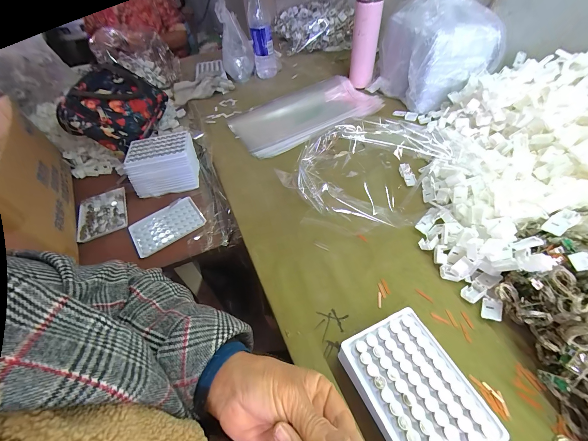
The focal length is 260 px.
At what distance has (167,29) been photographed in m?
1.32

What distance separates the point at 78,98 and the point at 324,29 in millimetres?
729

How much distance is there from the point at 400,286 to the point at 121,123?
0.69 metres

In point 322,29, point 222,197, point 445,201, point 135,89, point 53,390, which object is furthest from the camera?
point 322,29

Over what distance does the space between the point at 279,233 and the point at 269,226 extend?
0.02 m

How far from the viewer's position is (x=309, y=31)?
0.85 metres

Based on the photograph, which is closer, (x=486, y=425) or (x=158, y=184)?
(x=486, y=425)

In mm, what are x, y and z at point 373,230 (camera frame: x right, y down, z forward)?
(126, 15, 411)

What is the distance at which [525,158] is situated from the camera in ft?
1.40

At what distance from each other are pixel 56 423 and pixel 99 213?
488mm

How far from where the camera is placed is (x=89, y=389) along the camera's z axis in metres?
0.16

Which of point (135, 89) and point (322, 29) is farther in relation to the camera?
point (322, 29)

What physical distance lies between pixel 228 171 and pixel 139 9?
5.002 feet

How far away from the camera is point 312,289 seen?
0.36 meters

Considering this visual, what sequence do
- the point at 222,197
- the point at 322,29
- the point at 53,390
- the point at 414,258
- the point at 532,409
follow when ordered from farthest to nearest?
the point at 322,29, the point at 222,197, the point at 414,258, the point at 532,409, the point at 53,390

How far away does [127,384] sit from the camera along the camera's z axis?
17.7cm

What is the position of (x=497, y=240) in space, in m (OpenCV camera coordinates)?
(0.254, 0.024, 0.324)

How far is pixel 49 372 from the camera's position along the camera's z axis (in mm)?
146

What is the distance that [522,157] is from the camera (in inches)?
16.92

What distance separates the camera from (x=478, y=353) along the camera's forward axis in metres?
0.30

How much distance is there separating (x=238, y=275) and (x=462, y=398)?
36.91 inches

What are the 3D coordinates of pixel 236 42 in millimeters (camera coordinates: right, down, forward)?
(-191, -588, 859)
